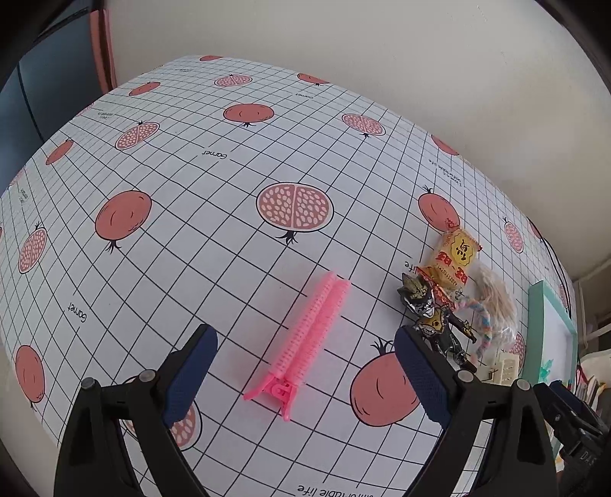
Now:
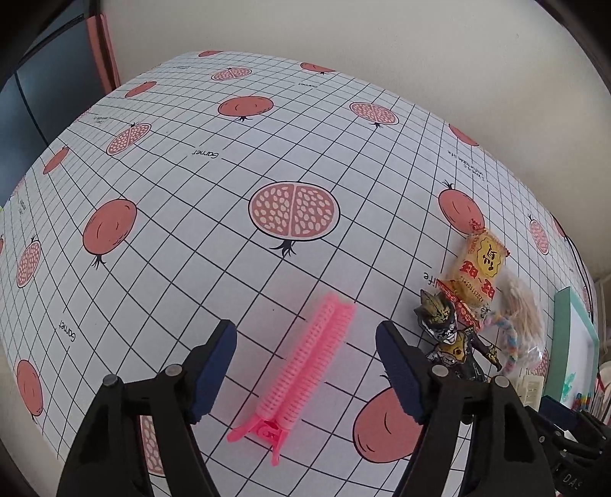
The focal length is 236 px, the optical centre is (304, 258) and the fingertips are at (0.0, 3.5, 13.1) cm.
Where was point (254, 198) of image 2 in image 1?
[261, 195]
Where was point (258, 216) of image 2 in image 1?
[265, 211]
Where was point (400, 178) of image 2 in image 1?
[384, 182]
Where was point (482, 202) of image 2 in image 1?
[458, 205]
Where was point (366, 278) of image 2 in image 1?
[356, 263]
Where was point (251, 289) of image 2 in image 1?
[260, 271]
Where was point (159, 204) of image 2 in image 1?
[173, 197]
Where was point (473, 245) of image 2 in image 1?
[447, 239]
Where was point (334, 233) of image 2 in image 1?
[329, 226]
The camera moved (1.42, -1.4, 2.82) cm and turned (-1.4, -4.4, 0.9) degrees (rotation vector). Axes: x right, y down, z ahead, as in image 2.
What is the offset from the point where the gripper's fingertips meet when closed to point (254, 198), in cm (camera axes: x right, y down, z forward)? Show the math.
Same point in image 1: (261, 195)
Lens distortion: small
Without the rotation = (261, 195) rotated by (1.4, 4.4, -0.9) degrees = (278, 190)
Shift in x = 278 - 254 = 24 px
Pixels from centre = 278 - 304 = -26 px
Depth = (focal length * move right - pixels from centre * move ahead) / shift = (236 * 1.42 - (-26) * 2.82) / 24 = (335.12 - (-73.32)) / 24 = 408.44 / 24 = 17.0 cm
Right of the camera = (x - centre x) * depth / focal length = (254 - 304) * 17.0 / 236 = -3.6 cm
Down from the camera = (y - centre y) * depth / focal length = (198 - 258) * 17.0 / 236 = -4.3 cm
Offset = (right, down, depth) - fingertips = (-3.6, -4.3, 17.0) - (0.0, 3.5, 13.1) = (-3.6, -7.8, 3.9) cm
Between the fingers? no
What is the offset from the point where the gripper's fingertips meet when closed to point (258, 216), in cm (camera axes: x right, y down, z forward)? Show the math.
Same point in image 1: (265, 211)
Lens distortion: small
Without the rotation = (265, 211) rotated by (1.4, 4.4, -0.9) degrees = (282, 206)
Shift in x = 282 - 258 = 24 px
Pixels from centre = 282 - 304 = -22 px
Depth = (focal length * move right - pixels from centre * move ahead) / shift = (236 * 1.42 - (-22) * 2.82) / 24 = (335.12 - (-62.04)) / 24 = 397.16 / 24 = 16.5 cm
Right of the camera = (x - centre x) * depth / focal length = (258 - 304) * 16.5 / 236 = -3.2 cm
Down from the camera = (y - centre y) * depth / focal length = (216 - 258) * 16.5 / 236 = -2.9 cm
Offset = (right, down, depth) - fingertips = (-3.2, -2.9, 16.5) - (0.0, 3.5, 13.1) = (-3.2, -6.4, 3.4) cm
Between the fingers? no
